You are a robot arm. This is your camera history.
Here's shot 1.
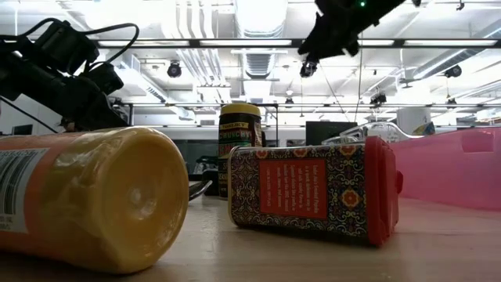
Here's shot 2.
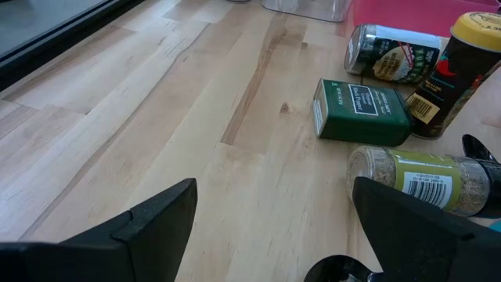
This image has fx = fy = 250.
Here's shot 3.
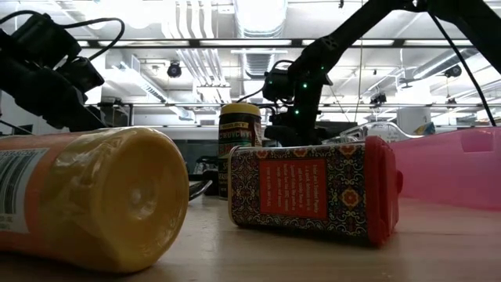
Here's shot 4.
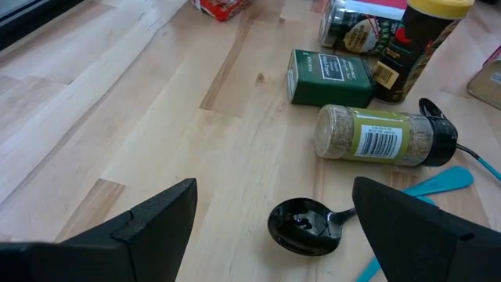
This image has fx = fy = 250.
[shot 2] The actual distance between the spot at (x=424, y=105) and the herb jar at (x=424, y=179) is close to ten centimetres.
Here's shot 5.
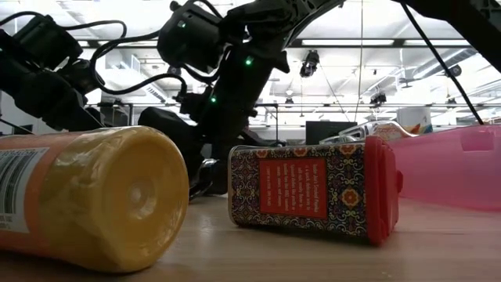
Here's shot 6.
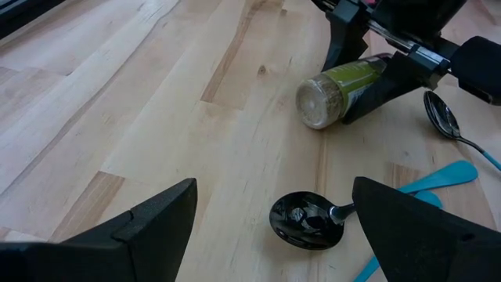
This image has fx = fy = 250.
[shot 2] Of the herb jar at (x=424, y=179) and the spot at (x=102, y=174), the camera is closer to the herb jar at (x=424, y=179).
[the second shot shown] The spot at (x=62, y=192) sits nineteen centimetres from the camera.
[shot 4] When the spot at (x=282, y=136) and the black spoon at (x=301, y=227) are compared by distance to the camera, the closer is the black spoon at (x=301, y=227).
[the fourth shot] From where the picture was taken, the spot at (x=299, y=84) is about twenty-four centimetres away.
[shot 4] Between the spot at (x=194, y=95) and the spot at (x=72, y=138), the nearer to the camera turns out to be the spot at (x=72, y=138).
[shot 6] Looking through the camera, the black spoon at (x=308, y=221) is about sixteen centimetres away.
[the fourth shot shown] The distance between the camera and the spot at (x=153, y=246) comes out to seven centimetres.
